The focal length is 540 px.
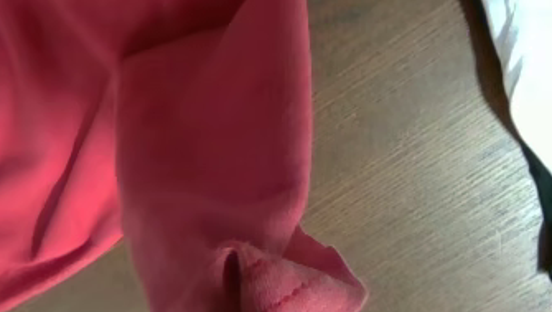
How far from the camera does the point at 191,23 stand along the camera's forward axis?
0.794ft

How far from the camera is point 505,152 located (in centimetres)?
29.3

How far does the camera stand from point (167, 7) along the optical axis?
24.1cm

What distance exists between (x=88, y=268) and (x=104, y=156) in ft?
0.225

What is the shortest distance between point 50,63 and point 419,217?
0.687ft

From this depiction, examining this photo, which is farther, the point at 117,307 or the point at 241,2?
the point at 117,307

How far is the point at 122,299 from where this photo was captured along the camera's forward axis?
11.73 inches

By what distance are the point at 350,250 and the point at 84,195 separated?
0.146 meters

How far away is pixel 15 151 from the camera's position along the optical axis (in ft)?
0.869

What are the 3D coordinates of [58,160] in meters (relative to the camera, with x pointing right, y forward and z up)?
(-0.111, 0.268, -0.002)

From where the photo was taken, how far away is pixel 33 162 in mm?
266

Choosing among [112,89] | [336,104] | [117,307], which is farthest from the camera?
[117,307]

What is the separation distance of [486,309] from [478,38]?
0.156m

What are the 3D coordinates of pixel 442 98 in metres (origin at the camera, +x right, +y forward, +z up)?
(0.086, 0.281, 0.030)

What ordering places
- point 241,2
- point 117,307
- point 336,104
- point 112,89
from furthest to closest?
point 117,307, point 336,104, point 112,89, point 241,2

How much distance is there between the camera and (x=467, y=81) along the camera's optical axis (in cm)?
28.0

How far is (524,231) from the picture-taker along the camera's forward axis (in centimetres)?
30.7

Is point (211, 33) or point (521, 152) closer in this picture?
point (211, 33)

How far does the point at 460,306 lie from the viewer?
317 mm

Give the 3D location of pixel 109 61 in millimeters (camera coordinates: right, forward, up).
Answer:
(-80, 253, 45)

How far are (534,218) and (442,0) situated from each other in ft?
0.437

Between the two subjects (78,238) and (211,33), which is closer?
(211,33)

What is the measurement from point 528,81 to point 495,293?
0.125m
